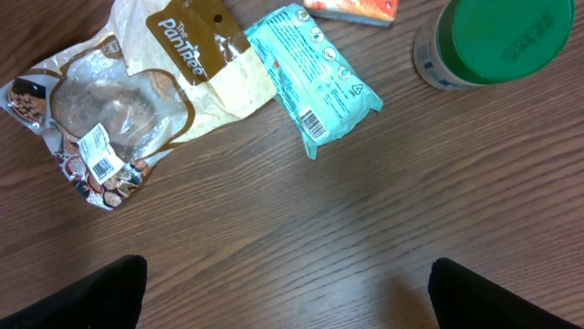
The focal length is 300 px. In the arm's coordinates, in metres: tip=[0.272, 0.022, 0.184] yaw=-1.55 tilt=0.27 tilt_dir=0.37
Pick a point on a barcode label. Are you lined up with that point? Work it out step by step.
Barcode label: at (313, 124)
Spot straight below the gripper: (309, 164)
Gap right in the picture ≈ 0.003 m
Gap up in the picture ≈ 0.039 m
Picture right, in the arm's axes = (cos(yaw), sin(yaw)) = (cos(-1.55), sin(-1.55)) = (0.021, -1.000)
Picture up, in the arm's axes = (-sin(yaw), cos(yaw)) = (1.000, 0.021)
Move = gap right × picture right + gap up × picture up = 0.003 × (0.021, -1.000) + 0.039 × (1.000, 0.021) = (0.039, -0.002) m
Goal = tip + move = (0.272, 0.022) + (0.039, -0.002) = (0.311, 0.020) m
Length of the move = √(0.039² + (-0.002)²) = 0.039 m
Lined up (within 0.02 m)? 0.039 ≥ 0.02, so no
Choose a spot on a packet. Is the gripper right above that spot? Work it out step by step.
Packet: at (327, 100)
Spot straight below the gripper: (309, 164)
Gap right in the picture ≈ 0.014 m
Gap up in the picture ≈ 0.060 m
Picture right, in the arm's axes = (cos(yaw), sin(yaw)) = (cos(-1.55), sin(-1.55)) = (0.021, -1.000)
Picture up, in the arm's axes = (-sin(yaw), cos(yaw)) = (1.000, 0.021)
Move = gap right × picture right + gap up × picture up = 0.014 × (0.021, -1.000) + 0.060 × (1.000, 0.021) = (0.060, -0.013) m
Goal = tip + move = (0.272, 0.022) + (0.060, -0.013) = (0.332, 0.009) m
Length of the move = √(0.060² + (-0.013)²) = 0.061 m
Lined up (within 0.02 m)? 0.061 ≥ 0.02, so no
